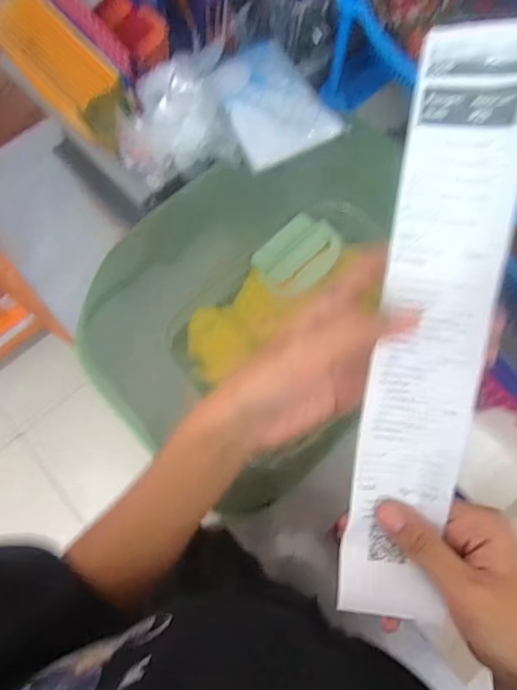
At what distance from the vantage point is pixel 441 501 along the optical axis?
0.843 ft

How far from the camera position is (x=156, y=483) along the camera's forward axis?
0.282 metres

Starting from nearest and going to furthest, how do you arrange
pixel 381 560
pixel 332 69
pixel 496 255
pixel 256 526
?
pixel 496 255 → pixel 381 560 → pixel 256 526 → pixel 332 69

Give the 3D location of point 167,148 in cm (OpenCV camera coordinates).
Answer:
(-10.4, -22.4, 53.2)

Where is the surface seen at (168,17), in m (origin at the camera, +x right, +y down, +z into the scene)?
(-0.096, -0.348, 0.495)

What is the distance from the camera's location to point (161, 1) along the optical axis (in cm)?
48.0

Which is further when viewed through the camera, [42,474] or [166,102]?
[42,474]

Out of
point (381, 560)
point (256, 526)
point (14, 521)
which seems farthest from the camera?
point (14, 521)

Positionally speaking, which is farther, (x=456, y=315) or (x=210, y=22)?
(x=210, y=22)

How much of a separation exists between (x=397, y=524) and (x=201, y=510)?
4.70 inches

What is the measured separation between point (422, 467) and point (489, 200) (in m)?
0.142

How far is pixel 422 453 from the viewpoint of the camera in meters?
0.257

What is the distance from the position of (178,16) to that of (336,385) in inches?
18.45

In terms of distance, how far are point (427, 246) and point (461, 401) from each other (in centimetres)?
8.3

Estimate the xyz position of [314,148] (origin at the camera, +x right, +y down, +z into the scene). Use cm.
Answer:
(5.9, -20.4, 48.3)

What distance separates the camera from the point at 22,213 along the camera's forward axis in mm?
624

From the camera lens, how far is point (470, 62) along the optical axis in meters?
0.221

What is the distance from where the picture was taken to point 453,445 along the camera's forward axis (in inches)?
9.87

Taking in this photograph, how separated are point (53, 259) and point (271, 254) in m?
0.348

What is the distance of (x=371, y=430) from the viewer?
0.257 meters

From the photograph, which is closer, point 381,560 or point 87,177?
point 381,560

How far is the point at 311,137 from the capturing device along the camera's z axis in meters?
0.482

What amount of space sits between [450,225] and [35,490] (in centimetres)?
132.9
